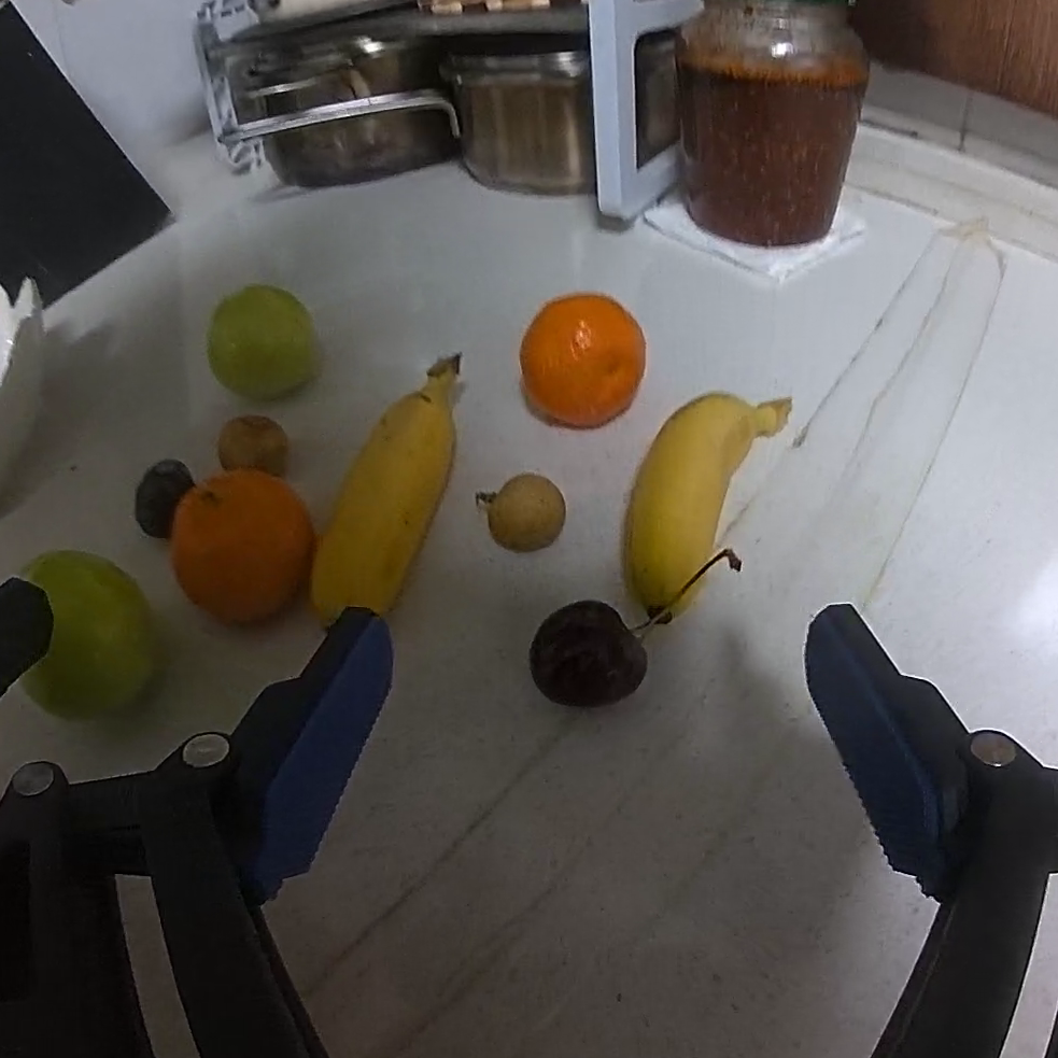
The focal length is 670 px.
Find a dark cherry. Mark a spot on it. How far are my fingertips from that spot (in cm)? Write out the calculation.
Where the fingertips would meet: at (602, 617), depth ≈ 12.9 cm
Dark cherry: at (589, 653), depth ≈ 15.2 cm
Ahead = object depth - fingertip depth = 15.2 - 12.9 = 2.3 cm
Right of the fingertips ≈ -0.3 cm
Down from the fingertips ≈ 1.6 cm
Distance = √(ahead² + right² + down²) = √(2.3² + (-0.3)² + 1.6²) = 2.8 cm
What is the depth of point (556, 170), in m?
0.392
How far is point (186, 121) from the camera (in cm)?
48.3
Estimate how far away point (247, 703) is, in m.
0.162
